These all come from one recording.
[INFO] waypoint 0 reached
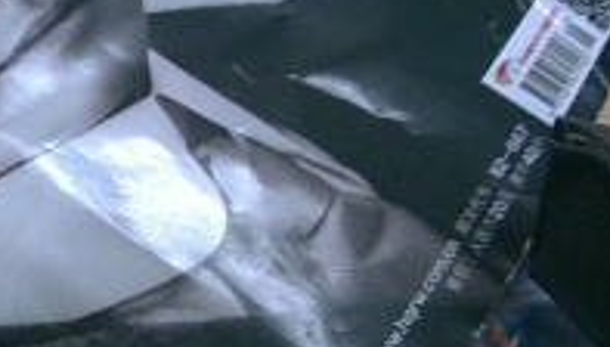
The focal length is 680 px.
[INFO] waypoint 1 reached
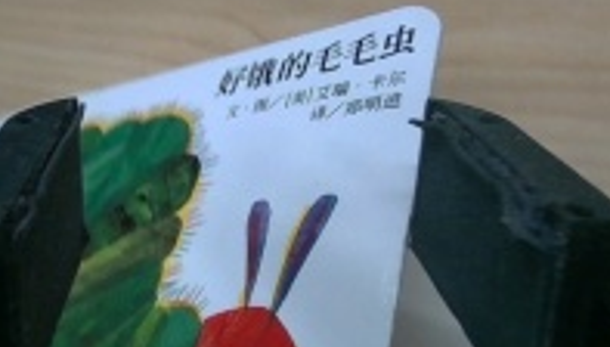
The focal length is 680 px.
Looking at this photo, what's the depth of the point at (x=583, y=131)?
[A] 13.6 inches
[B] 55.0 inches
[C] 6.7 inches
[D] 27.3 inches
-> [C] 6.7 inches
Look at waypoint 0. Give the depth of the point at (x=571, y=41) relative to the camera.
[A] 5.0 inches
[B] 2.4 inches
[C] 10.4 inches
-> [A] 5.0 inches
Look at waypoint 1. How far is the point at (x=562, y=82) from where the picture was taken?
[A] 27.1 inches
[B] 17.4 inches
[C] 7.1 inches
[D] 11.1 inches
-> [C] 7.1 inches
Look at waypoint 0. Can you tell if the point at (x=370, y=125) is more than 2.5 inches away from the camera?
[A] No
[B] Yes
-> [B] Yes
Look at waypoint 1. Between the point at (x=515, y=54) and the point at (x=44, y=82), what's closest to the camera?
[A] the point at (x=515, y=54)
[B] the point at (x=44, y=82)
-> [A] the point at (x=515, y=54)
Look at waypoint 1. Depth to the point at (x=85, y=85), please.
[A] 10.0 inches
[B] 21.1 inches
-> [A] 10.0 inches
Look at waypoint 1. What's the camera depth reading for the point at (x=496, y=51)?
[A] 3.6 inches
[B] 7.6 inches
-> [B] 7.6 inches
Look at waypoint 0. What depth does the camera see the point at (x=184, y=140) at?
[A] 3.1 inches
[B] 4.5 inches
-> [B] 4.5 inches
